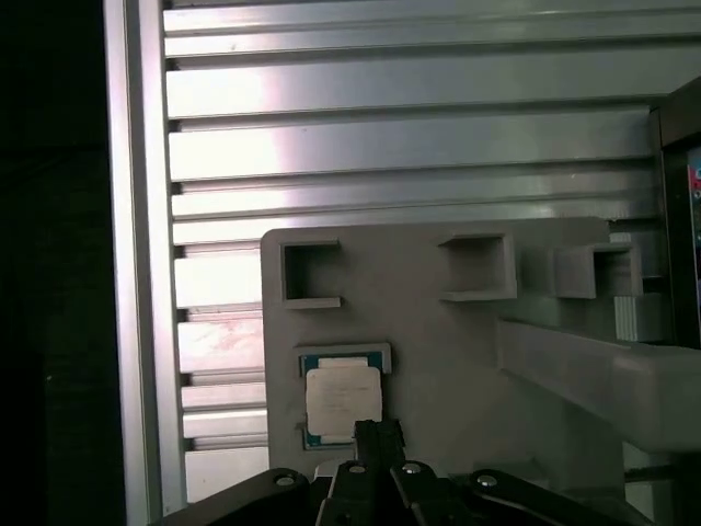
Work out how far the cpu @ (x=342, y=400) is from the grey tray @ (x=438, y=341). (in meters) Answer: Approx. 0.068 m.
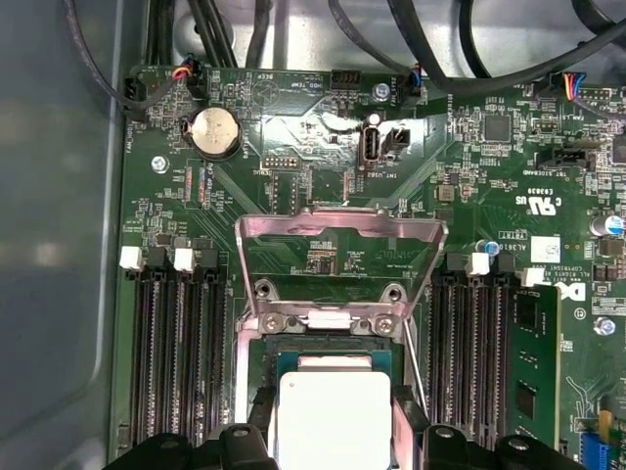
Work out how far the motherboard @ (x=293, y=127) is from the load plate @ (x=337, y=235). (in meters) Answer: Approx. 0.051 m.
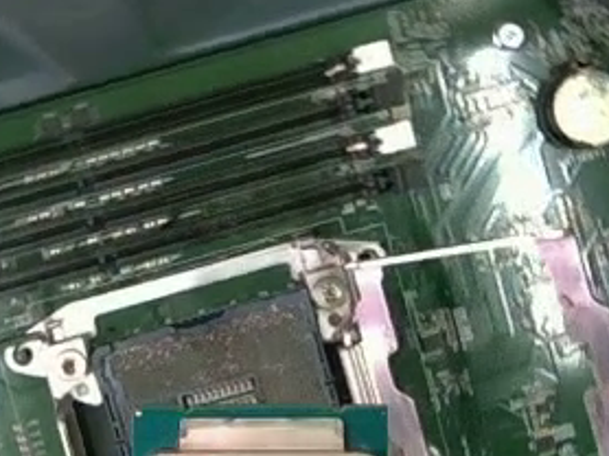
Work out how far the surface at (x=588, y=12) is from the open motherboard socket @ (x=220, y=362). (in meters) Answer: Approx. 0.135 m.
